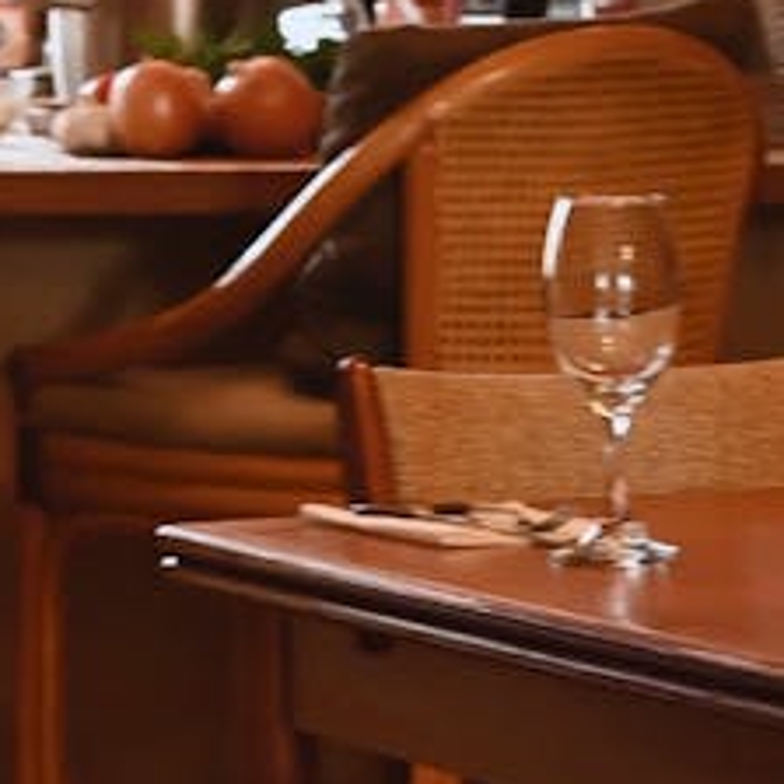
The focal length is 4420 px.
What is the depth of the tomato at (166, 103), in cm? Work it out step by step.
Edge pixels: (106, 108), (212, 108)
Physical size ≈ 9.7 cm
Size in pixels = 212 - 106 = 106 px
Distance = focal length × physical size / size in pixels = 4420 × 9.7 / 106 = 404.5 cm
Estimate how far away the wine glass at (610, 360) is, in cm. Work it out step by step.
Edge pixels: (610, 194), (610, 567)
Physical size ≈ 22.0 cm
Size in pixels = 567 - 194 = 373 px
Distance = focal length × physical size / size in pixels = 4420 × 22.0 / 373 = 260.7 cm
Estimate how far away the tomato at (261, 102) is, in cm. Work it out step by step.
Edge pixels: (212, 108), (324, 108)
Physical size ≈ 10.3 cm
Size in pixels = 324 - 212 = 112 px
Distance = focal length × physical size / size in pixels = 4420 × 10.3 / 112 = 406.5 cm
